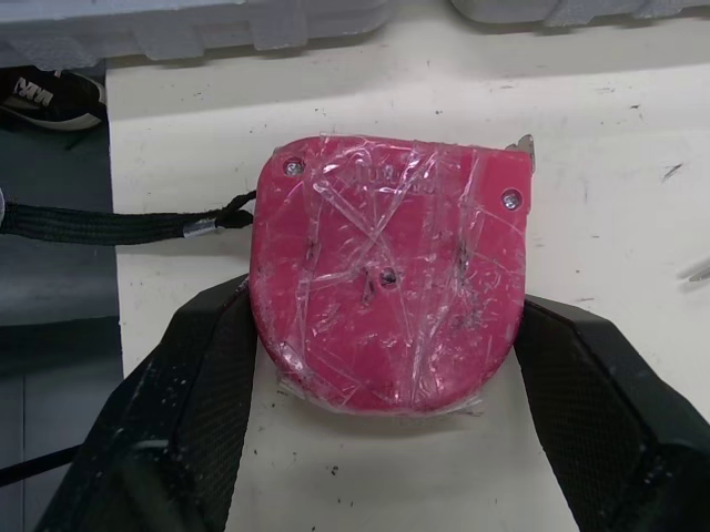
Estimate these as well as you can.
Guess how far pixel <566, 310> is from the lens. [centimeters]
Approx. 8.5 cm.
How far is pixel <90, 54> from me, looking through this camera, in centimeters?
Approx. 9.8 cm.
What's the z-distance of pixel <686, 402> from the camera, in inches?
Approx. 2.4 in.
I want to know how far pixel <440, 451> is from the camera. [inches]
Approx. 3.8 in.
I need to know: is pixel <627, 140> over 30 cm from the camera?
No.
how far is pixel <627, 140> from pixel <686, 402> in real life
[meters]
Approx. 0.082 m.
